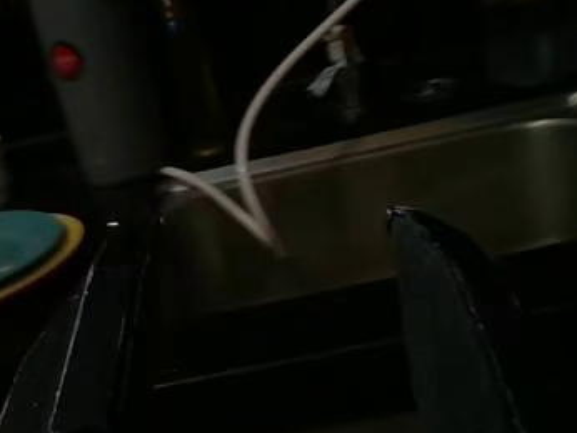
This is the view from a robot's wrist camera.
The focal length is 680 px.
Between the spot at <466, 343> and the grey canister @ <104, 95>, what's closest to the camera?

the spot at <466, 343>

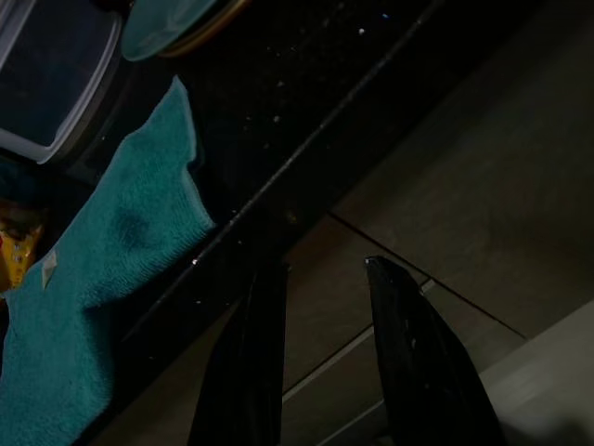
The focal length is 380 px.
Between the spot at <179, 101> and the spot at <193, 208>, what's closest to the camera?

the spot at <193, 208>

